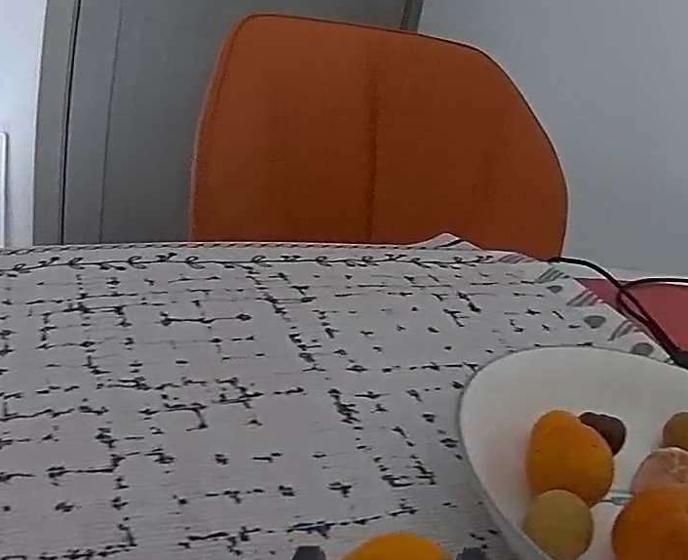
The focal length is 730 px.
Prompt: So how far away from us is the point at <511, 222> in this picture (millimetres)? Roughly is fine. Answer in a sentence.
Response: I'd estimate 868mm.

Prompt: Which one is less deep in the scene, the point at <414, 316> or the point at <63, 360>? Tell me briefly.
Response: Closer: the point at <63, 360>

Prompt: Along the viewing direction, how far away is the point at <685, 45> (millimetres)? Roughly is fine. Answer in a sentence.
Response: I'd estimate 1033mm.

Prompt: depth from camera for the point at <10, 117>
Give it in millimetres. Roughly is fine. Answer in a sentence.
Response: It's about 1512mm away.

Prompt: depth of the point at <166, 125>
Give it in millimetres. Roughly is fine. Tell me briefly.
Response: About 1656mm from the camera.

